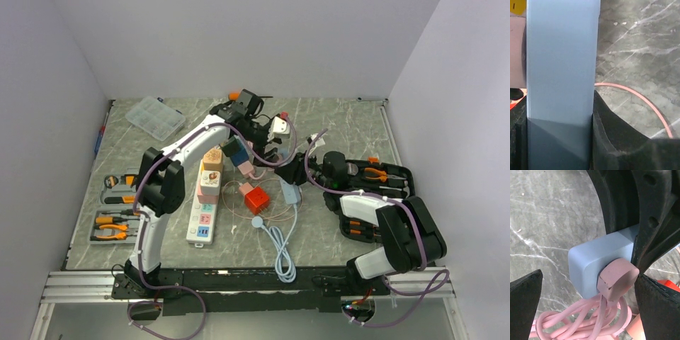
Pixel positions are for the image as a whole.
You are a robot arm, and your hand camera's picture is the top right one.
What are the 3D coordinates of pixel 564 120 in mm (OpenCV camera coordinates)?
(-12, 14, 100)

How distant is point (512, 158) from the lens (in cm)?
8.6

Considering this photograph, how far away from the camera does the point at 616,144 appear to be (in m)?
0.073

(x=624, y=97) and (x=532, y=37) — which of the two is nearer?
(x=532, y=37)

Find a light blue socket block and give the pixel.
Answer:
[561, 42]

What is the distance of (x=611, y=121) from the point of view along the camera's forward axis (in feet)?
0.320

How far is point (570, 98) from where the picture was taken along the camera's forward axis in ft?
0.321

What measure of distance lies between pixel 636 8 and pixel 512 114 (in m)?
0.217

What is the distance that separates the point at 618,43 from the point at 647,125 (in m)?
0.094

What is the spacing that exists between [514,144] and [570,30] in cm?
4.6

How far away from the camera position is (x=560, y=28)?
8.9 cm

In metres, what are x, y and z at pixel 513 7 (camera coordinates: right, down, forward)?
(-0.105, -0.100, 0.303)

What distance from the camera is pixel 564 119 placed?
10.0 centimetres

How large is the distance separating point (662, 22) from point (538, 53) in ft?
0.645

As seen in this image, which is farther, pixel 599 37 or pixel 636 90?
pixel 599 37

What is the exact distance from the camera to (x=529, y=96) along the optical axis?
0.314ft

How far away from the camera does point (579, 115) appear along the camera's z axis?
100 millimetres

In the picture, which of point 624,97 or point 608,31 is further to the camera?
point 608,31
